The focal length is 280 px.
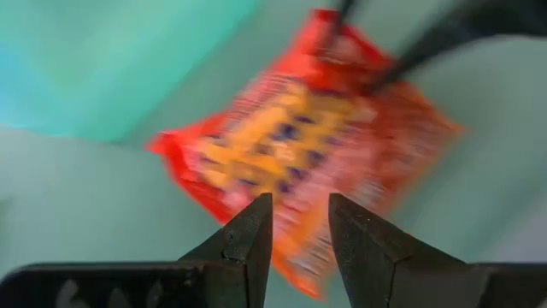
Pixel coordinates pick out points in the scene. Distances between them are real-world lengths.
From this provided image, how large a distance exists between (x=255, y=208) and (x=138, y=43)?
0.365ft

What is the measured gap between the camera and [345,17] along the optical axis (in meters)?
0.131

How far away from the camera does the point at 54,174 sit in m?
0.195

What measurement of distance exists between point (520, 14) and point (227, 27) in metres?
0.162

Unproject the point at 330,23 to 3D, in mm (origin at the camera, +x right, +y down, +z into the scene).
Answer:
(26, -64, 132)

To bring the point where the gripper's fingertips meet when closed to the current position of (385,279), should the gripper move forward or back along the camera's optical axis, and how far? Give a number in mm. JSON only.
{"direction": "back", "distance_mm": 48}

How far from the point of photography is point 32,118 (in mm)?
134

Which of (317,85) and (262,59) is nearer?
(317,85)

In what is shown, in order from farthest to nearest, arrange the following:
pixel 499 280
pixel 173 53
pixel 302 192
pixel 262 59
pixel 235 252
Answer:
pixel 262 59 → pixel 173 53 → pixel 302 192 → pixel 235 252 → pixel 499 280

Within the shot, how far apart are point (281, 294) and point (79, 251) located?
13.7 cm

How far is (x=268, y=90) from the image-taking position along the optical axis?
144mm

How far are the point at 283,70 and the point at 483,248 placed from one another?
160mm

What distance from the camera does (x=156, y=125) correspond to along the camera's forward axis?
197 mm

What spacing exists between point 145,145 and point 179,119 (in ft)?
0.096

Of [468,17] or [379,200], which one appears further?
[379,200]

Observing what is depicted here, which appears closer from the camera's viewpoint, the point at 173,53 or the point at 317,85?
the point at 317,85

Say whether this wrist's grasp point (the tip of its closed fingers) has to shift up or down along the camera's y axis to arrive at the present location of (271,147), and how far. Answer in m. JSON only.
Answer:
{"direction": "up", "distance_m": 0.024}

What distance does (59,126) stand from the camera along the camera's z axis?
0.142 m

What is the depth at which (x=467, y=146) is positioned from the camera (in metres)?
0.179

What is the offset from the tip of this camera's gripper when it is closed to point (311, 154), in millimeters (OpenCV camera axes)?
(8, -20, 31)

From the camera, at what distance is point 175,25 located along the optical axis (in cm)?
15.4

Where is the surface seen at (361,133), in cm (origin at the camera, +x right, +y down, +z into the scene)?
(4.4, -1.2, 14.3)

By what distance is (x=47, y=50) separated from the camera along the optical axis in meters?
0.215

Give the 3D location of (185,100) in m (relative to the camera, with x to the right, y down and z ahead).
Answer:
(-0.065, -0.040, 0.199)

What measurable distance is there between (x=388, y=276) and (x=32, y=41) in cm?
29.3

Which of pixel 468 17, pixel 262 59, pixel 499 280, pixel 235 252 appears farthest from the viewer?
pixel 262 59

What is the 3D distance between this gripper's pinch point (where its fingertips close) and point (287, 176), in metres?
0.031
